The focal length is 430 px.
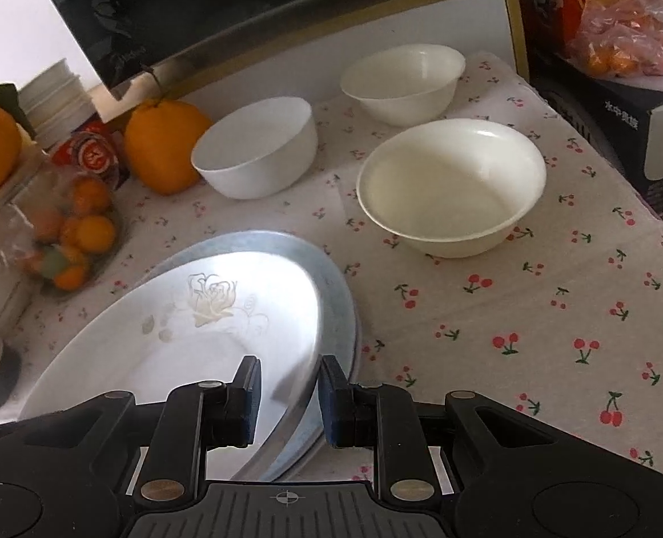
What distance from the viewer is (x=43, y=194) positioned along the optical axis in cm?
31.1

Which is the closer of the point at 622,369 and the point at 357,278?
the point at 622,369

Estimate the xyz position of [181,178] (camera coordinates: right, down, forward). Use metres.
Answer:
(-0.141, -0.086, 0.380)

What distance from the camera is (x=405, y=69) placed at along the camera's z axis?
0.37 meters

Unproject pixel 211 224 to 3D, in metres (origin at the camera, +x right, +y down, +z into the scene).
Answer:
(-0.101, -0.038, 0.348)

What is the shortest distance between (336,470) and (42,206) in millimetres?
326

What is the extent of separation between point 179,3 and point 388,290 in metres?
0.31

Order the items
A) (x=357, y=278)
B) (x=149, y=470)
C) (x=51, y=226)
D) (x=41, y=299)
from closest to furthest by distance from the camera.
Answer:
1. (x=149, y=470)
2. (x=357, y=278)
3. (x=51, y=226)
4. (x=41, y=299)

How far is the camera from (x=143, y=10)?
0.31 meters

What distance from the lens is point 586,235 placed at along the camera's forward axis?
22.3 centimetres

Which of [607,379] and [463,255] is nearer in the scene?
[607,379]

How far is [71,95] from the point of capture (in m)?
0.35

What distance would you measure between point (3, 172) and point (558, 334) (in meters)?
0.41

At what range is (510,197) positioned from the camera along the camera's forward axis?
246 millimetres

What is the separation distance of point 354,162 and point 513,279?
171 mm

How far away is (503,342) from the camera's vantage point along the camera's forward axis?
20.3 centimetres

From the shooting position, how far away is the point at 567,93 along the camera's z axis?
0.55 m

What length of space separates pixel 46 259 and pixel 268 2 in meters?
0.31

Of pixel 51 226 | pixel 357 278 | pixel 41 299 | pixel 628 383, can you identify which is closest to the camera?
pixel 628 383

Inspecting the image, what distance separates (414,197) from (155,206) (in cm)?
25.7

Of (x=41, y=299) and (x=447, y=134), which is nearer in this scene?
(x=447, y=134)

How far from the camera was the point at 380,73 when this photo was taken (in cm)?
37.6

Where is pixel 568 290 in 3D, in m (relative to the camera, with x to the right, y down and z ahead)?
(0.130, 0.012, 0.207)
